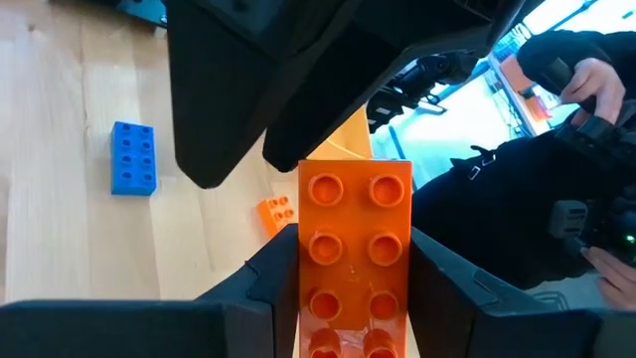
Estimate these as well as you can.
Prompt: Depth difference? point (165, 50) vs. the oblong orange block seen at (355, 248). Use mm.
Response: Around 293 millimetres deeper.

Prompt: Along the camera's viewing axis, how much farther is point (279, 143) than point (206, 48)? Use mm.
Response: 49 millimetres, approximately.

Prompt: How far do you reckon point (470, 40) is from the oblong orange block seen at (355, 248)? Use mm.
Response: 74 millimetres or so.

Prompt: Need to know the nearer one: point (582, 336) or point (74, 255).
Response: Looks like point (582, 336).

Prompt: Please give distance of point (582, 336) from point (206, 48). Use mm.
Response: Estimated: 79 millimetres.

